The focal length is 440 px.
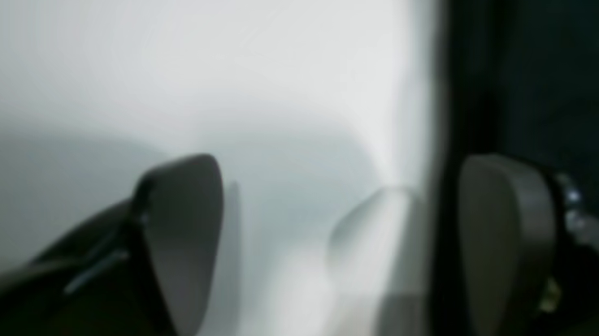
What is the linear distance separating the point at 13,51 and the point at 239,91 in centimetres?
6.7

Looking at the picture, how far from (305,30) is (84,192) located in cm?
8.2

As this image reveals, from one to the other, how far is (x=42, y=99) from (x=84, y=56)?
18 millimetres

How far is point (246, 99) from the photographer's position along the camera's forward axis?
13.9cm

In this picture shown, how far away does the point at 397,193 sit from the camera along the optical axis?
0.444 ft

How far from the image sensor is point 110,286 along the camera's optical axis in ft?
0.25

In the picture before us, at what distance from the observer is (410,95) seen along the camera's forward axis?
0.453ft

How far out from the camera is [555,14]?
145 mm

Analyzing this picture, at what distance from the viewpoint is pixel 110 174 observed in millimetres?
138

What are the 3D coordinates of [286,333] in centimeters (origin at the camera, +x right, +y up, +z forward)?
(-0.4, -5.0, 13.3)

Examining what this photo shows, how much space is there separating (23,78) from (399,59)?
4.45 inches

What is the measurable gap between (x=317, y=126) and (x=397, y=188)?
1.24 inches

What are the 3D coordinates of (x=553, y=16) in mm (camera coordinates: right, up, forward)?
(88, 52, 145)

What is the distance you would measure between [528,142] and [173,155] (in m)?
0.11

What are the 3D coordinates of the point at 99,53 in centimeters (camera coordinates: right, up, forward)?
(-5.9, 3.4, 14.1)

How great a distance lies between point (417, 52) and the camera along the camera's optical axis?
0.14 m

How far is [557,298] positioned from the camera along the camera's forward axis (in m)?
0.07

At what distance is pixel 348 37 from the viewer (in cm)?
14.0
